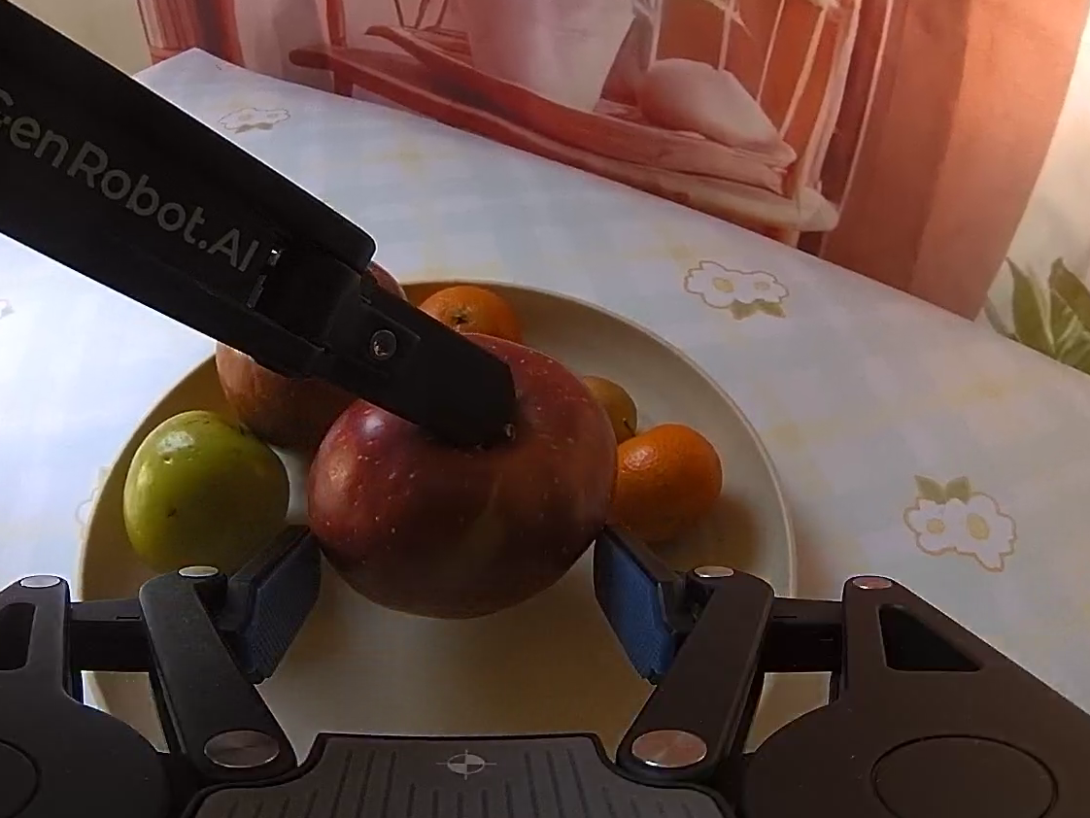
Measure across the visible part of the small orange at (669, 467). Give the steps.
Physical size ~ 3.2 cm
Edge pixels: (660, 543), (675, 424)
Size in pixels = sqrt((675 - 660)**2 + (543 - 424)**2) = 120 px
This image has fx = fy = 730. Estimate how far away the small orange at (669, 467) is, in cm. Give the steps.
Distance from the camera = focal length * physical size / size in pixels = 730 * 3.2 / 120 = 19.5 cm
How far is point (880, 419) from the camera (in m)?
0.23
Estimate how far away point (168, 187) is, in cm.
6.4
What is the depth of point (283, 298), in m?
0.08
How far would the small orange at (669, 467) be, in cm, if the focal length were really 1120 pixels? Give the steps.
Distance from the camera = focal length * physical size / size in pixels = 1120 * 3.2 / 120 = 29.9 cm
